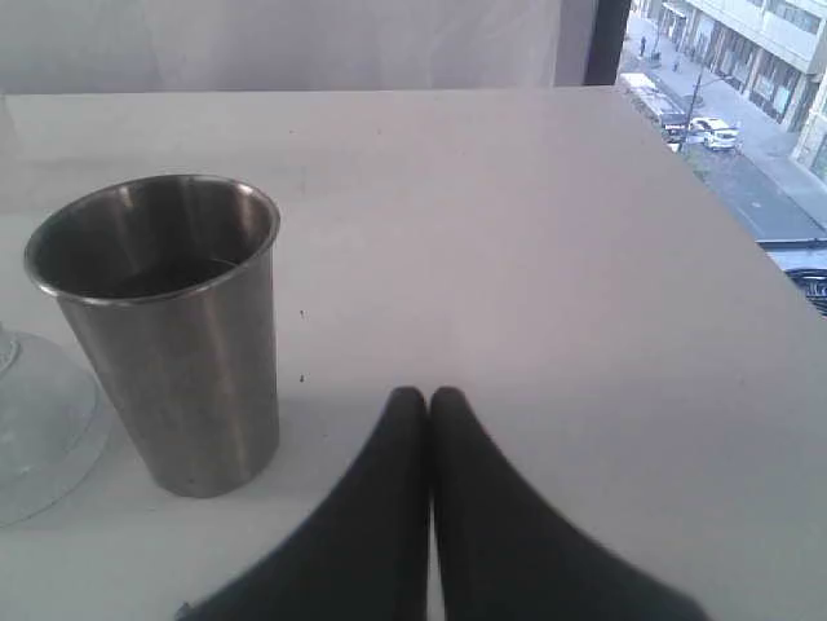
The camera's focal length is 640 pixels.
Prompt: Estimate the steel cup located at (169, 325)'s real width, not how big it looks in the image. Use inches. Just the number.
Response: 3.0

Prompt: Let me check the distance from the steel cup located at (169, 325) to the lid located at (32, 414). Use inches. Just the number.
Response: 4.9

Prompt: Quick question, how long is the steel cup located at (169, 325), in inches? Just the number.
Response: 5.6

